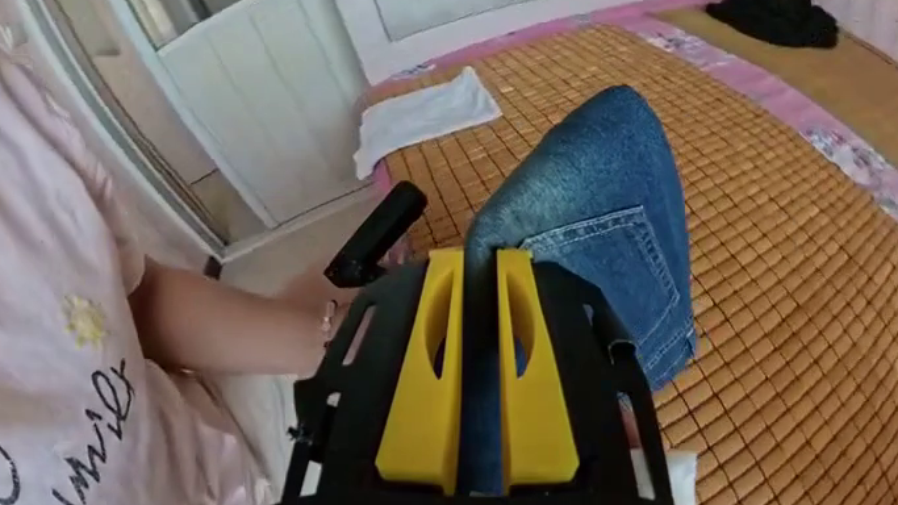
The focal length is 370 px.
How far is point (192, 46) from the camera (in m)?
0.880
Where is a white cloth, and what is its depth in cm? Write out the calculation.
Pixel: (422, 116)
Opposite edges: (359, 145), (487, 89)
Apparent size = sqrt((487 - 359)^2 + (145 - 89)^2) = 140 px
Actual size: about 33.6 cm
Depth = focal length * actual size / apparent size = 370 * 33.6 / 140 = 88.8 cm
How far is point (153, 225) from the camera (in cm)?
108.6
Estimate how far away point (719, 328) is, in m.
0.413
